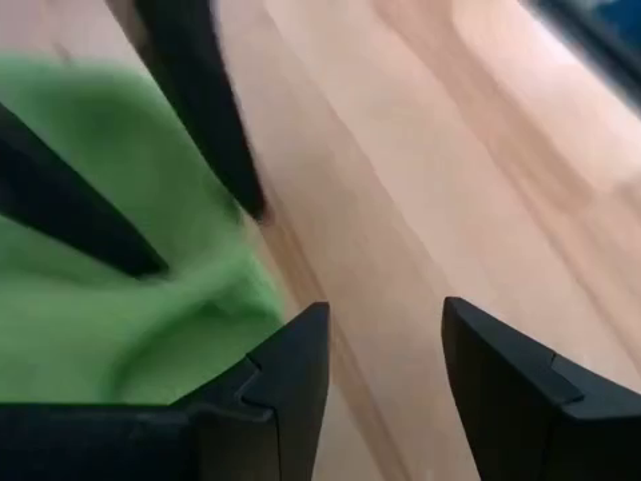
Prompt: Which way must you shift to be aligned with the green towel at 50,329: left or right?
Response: left

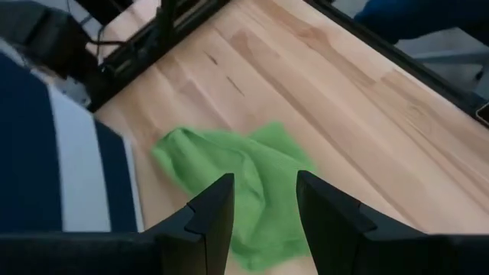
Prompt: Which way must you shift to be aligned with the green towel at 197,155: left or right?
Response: left

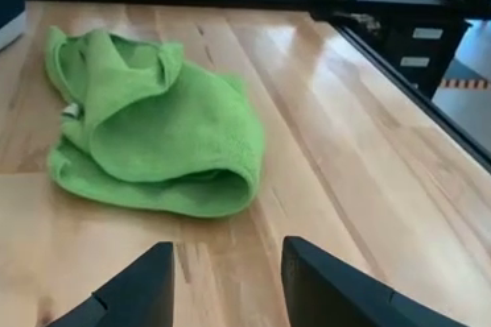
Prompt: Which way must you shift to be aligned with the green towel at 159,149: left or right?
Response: left

